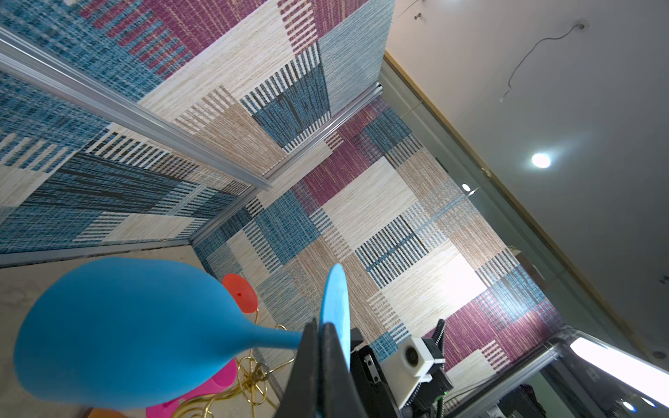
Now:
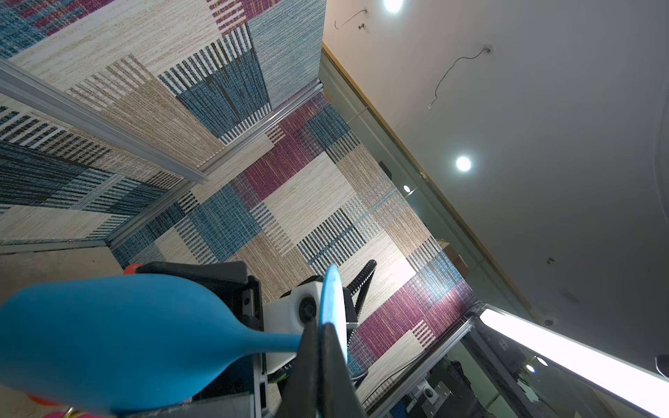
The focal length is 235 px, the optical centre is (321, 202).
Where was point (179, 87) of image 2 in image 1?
[255, 107]
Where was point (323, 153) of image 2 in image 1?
[382, 158]
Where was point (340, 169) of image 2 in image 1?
[400, 175]
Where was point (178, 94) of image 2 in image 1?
[253, 113]
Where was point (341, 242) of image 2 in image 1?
[402, 250]
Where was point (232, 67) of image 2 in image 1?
[300, 83]
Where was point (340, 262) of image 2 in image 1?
[400, 271]
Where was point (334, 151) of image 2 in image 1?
[394, 155]
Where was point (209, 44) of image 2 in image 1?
[283, 66]
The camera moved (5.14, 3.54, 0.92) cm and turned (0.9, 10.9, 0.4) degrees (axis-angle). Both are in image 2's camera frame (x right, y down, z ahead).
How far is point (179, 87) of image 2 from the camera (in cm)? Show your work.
Same point in image 1: (255, 107)
Lens distortion: small, but non-square pixels can throw off triangulation
Depth: about 53.1 cm
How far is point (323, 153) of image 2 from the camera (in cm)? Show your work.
Same point in image 1: (382, 158)
Lens distortion: small
With the camera's turn undone = (382, 158) rotated by (-0.9, -10.9, -0.4) degrees = (336, 163)
Disparity in x = 336 - 323 = 13 px
Pixels from centre = 336 - 321 = 15 px
Depth = (focal length * move right - pixels from centre * move ahead) / disparity = (235 * 5.14 - 15 * 0.92) / 13 = (1207.9 - 13.8) / 13 = 1194.1 / 13 = 91.9 cm
